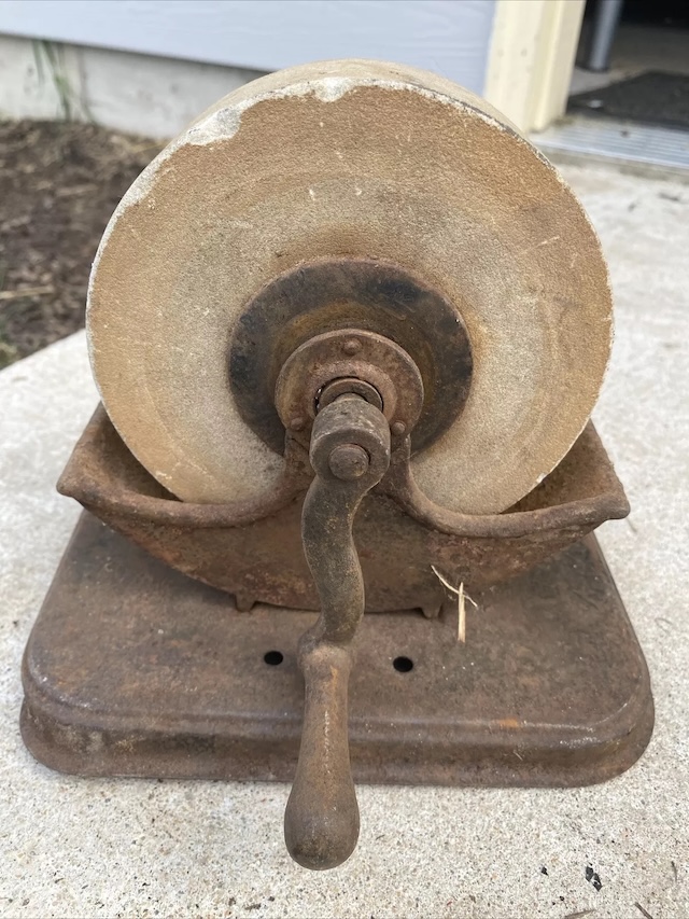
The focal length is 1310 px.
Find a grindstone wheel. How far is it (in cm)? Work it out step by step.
Pixel: (337, 211)
Edges: (96, 272), (608, 289)
Size in pixels = √((608 - 96)² + (289 - 272)²) = 512 px
True size ≈ 16.6 cm
Depth = focal length · true size / size in pixels = 1310 · 16.6 / 512 = 42.5 cm
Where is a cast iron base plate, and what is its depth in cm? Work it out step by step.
Pixel: (405, 721)
Edges: (26, 669), (650, 695)
Size in pixels = √((650 - 26)² + (695 - 669)²) = 625 px
True size ≈ 22.0 cm
Depth = focal length · true size / size in pixels = 1310 · 22.0 / 625 = 46.1 cm
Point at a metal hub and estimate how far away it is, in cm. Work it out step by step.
Pixel: (353, 320)
Edges: (230, 344), (469, 348)
Size in pixels = √((469 - 230)² + (348 - 344)²) = 239 px
True size ≈ 7.7 cm
Depth = focal length · true size / size in pixels = 1310 · 7.7 / 239 = 42.2 cm
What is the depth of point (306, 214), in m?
0.418
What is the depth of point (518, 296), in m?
0.430
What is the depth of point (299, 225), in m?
0.420
